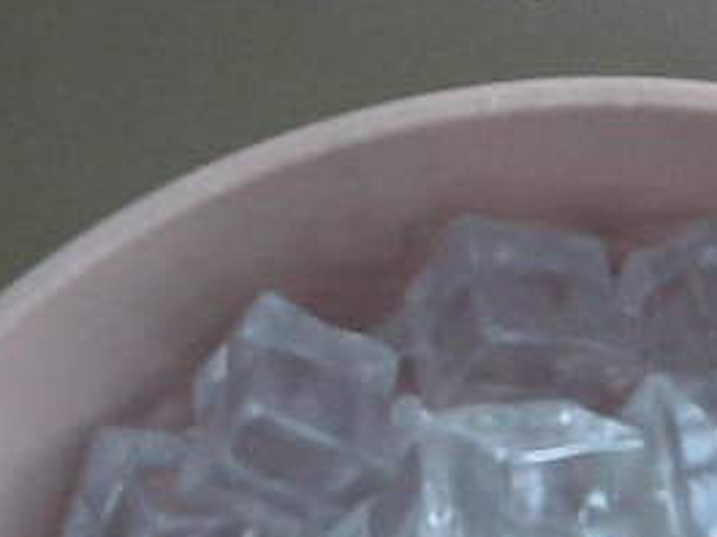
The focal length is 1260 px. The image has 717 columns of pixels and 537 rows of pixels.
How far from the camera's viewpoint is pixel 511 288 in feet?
0.527

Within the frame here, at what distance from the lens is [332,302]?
0.557 feet

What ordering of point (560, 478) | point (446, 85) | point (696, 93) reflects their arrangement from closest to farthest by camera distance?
1. point (696, 93)
2. point (560, 478)
3. point (446, 85)

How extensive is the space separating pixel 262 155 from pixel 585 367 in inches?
2.09

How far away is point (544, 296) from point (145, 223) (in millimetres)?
52

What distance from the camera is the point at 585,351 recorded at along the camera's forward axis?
16.1 centimetres

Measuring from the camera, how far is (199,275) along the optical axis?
0.498ft

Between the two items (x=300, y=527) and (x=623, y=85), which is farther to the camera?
(x=300, y=527)

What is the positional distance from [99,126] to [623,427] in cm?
13.0

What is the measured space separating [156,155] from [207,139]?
10 millimetres

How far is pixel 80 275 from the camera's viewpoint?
13.9cm

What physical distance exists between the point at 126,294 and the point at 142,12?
0.115 meters

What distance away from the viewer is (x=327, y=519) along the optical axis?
162 millimetres

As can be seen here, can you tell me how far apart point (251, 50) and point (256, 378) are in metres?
0.098

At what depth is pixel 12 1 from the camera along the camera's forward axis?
9.92 inches

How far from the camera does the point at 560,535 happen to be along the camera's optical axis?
0.154 metres

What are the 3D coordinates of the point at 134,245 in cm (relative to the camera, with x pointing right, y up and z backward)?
(-2.4, 0.3, -14.0)

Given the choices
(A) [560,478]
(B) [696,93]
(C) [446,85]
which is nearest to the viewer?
(B) [696,93]

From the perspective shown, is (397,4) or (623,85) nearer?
(623,85)

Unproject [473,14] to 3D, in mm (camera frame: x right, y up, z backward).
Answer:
(22, 49, -239)

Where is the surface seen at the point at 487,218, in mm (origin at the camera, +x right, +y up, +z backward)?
(16, 6, -156)

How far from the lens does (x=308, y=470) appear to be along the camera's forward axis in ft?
0.529

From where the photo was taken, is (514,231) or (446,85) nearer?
(514,231)
